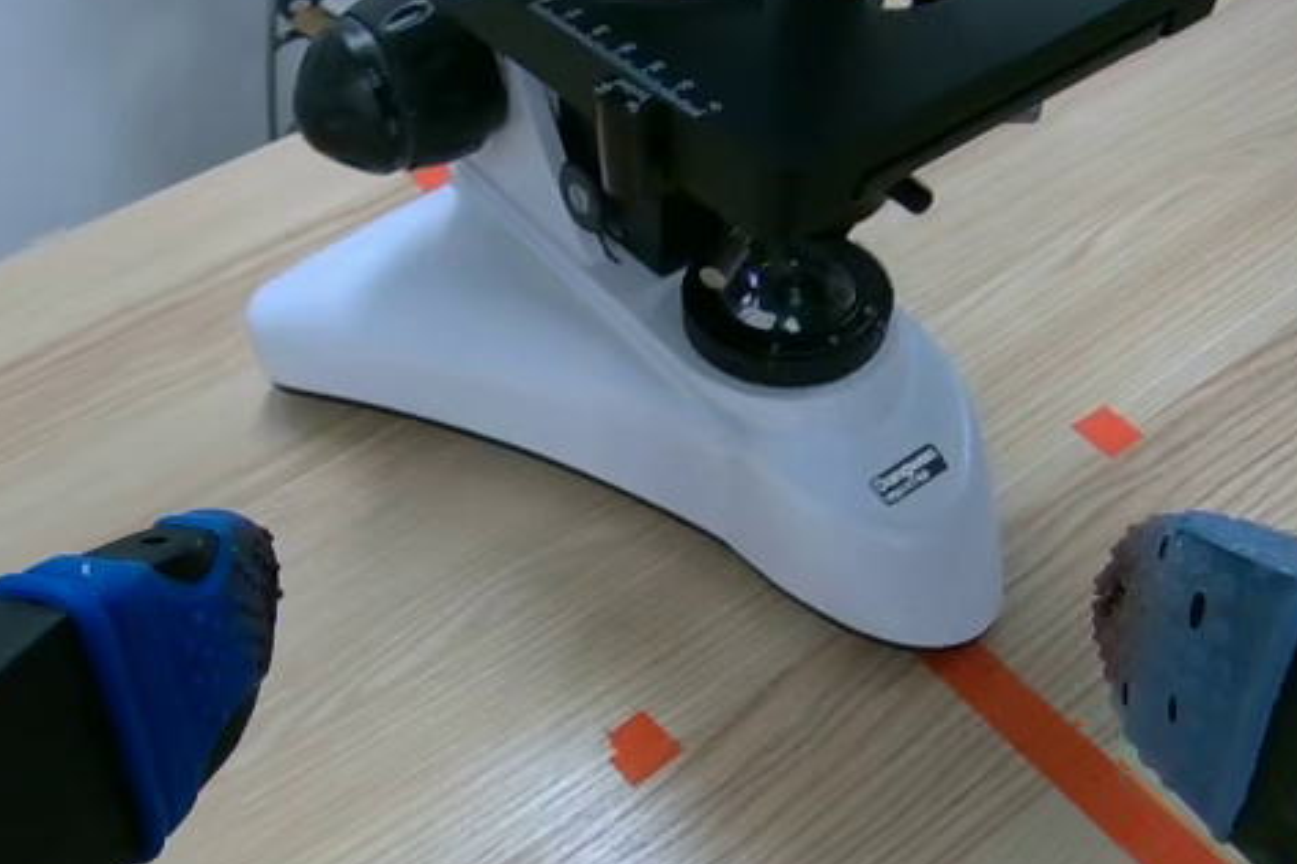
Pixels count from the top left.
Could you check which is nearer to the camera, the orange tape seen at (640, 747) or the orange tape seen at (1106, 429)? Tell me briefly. the orange tape seen at (640, 747)
